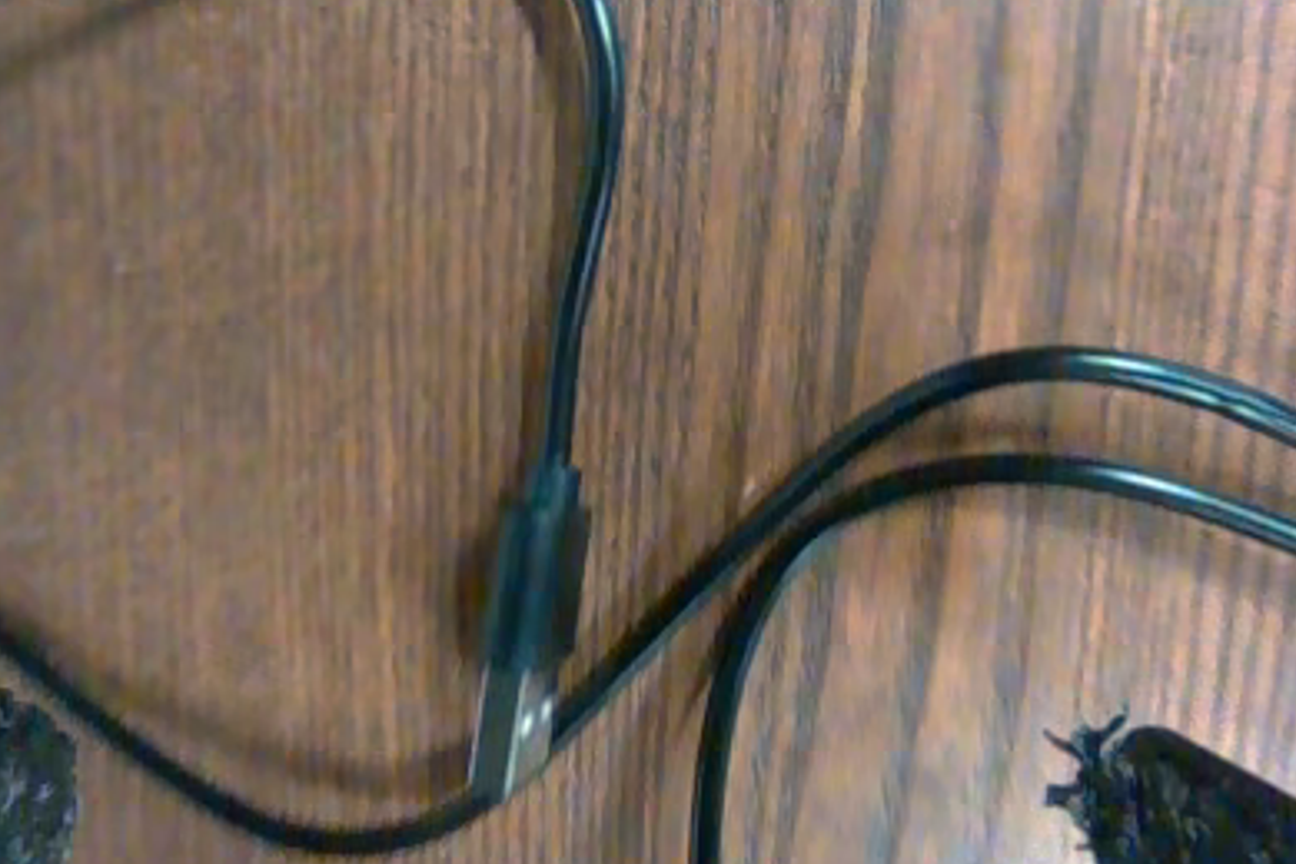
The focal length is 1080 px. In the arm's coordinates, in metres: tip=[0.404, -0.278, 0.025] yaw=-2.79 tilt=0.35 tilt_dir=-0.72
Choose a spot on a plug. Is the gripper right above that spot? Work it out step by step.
Plug: pixel (533, 593)
Spot straight below the gripper: (640, 660)
Gap right in the picture: about -0.011 m
Gap up in the picture: about 0.010 m
Picture right, in the arm's axes = (cos(yaw), sin(yaw)) = (cos(-2.79), sin(-2.79)) = (-0.939, -0.344)
Picture up, in the arm's axes = (-sin(yaw), cos(yaw)) = (0.344, -0.939)
Move = gap right * picture right + gap up * picture up = -0.011 * (-0.939, -0.344) + 0.010 * (0.344, -0.939) = (0.014, -0.006) m
Goal = tip + move = (0.404, -0.278) + (0.014, -0.006) = (0.418, -0.284) m
Distance to move = sqrt(0.014^2 + (-0.006)^2) = 0.015 m
Lined up (within 0.02 m)? 0.015 < 0.02, so yes
